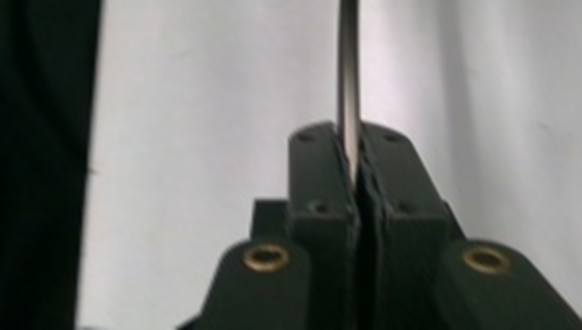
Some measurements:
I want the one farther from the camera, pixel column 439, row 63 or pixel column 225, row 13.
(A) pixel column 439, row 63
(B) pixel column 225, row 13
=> (B)
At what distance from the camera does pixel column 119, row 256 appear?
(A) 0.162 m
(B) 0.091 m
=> (A)
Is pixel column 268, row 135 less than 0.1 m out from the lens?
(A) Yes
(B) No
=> (B)
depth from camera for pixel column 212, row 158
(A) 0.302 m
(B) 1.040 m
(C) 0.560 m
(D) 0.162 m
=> (D)
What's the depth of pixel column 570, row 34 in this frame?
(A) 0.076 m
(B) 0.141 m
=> (B)
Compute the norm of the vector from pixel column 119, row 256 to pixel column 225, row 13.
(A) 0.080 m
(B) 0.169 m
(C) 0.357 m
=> (A)
